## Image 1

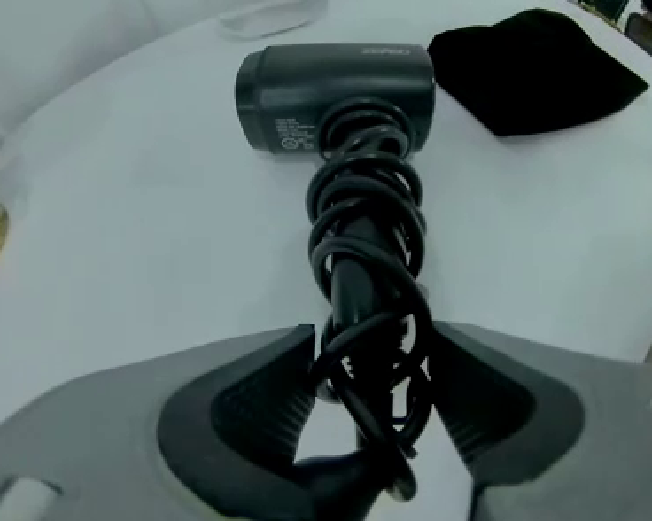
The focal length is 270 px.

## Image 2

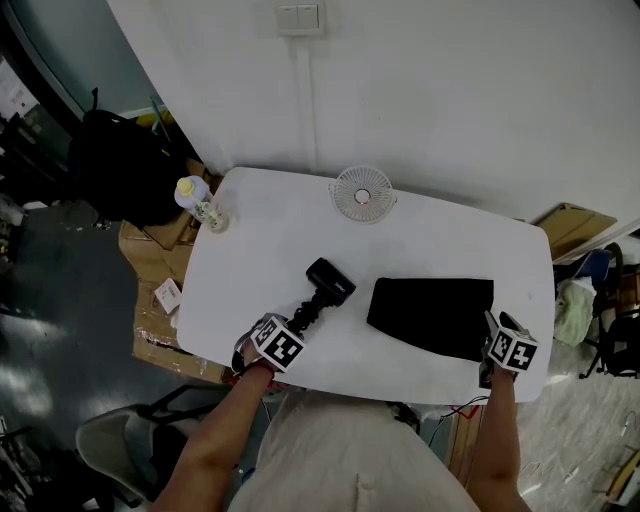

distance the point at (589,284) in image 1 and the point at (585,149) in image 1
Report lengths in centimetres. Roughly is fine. 14
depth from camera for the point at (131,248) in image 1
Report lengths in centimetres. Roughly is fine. 18
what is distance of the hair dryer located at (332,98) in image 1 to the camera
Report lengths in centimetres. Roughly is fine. 12
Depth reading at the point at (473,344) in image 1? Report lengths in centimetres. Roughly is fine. 8
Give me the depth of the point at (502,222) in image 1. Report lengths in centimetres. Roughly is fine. 16
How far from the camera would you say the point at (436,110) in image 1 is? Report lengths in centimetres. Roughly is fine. 19
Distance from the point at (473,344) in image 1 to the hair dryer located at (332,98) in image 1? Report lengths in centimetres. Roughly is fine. 13
